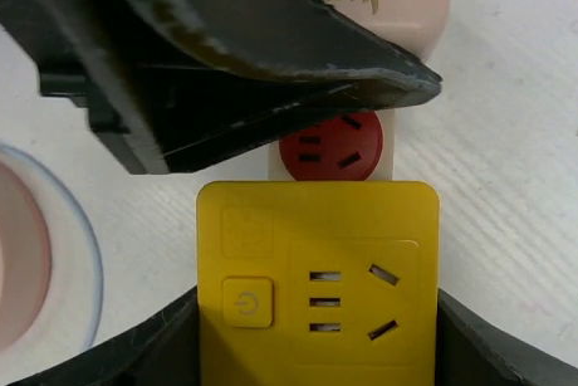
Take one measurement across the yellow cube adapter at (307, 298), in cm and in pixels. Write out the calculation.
Physical span ~ 5.7 cm
Edges: (199, 298), (437, 300)
Span in pixels = sqrt((437 - 199)**2 + (300 - 298)**2) = 238 px
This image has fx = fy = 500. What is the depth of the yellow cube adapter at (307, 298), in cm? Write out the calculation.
Depth = focal length * physical span / span in pixels = 500 * 5.7 / 238 = 12.0 cm
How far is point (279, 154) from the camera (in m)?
0.159
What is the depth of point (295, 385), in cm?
11.9
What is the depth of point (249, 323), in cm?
11.8
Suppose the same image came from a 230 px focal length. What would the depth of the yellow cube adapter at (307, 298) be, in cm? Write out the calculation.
Depth = focal length * physical span / span in pixels = 230 * 5.7 / 238 = 5.5 cm
